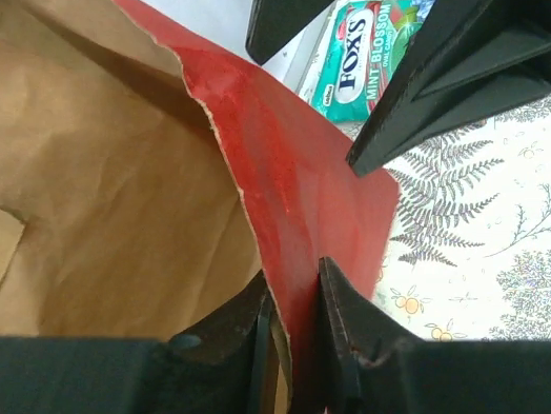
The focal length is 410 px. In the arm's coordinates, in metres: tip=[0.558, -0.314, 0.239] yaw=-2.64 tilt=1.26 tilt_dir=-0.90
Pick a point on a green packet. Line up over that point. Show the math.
Green packet: pixel (372, 33)
Where the gripper would land: (426, 318)
Gap right in the picture ~ -0.017 m
Gap up in the picture ~ 0.265 m
Picture right, in the arm's axes = (cos(yaw), sin(yaw)) = (cos(-2.64), sin(-2.64)) = (-0.877, -0.481)
Picture up, in the arm's axes = (-sin(yaw), cos(yaw)) = (0.481, -0.877)
Move = gap right * picture right + gap up * picture up = -0.017 * (-0.877, -0.481) + 0.265 * (0.481, -0.877) = (0.142, -0.224) m
Goal = tip + move = (0.558, -0.314) + (0.142, -0.224) = (0.700, -0.538) m
Distance to move = sqrt(0.142**2 + (-0.224)**2) = 0.265 m
Lined up before the move (within 0.02 m)? 0.265 >= 0.02, so no
